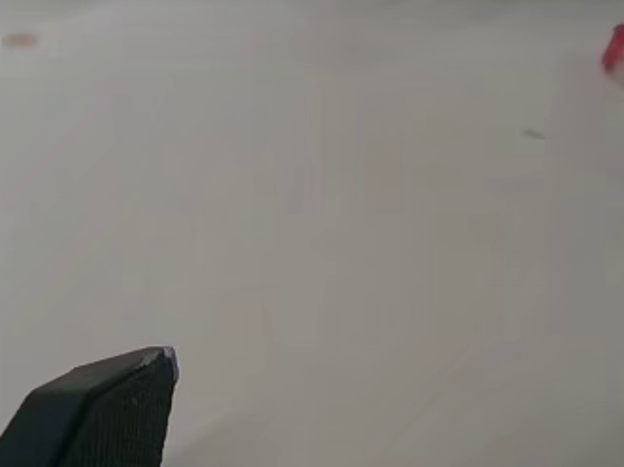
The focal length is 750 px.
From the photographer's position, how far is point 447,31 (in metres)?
0.255

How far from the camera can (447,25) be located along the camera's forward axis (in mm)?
258

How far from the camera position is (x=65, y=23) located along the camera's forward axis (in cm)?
26.0

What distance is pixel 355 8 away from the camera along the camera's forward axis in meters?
0.267

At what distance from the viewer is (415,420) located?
5.12 inches
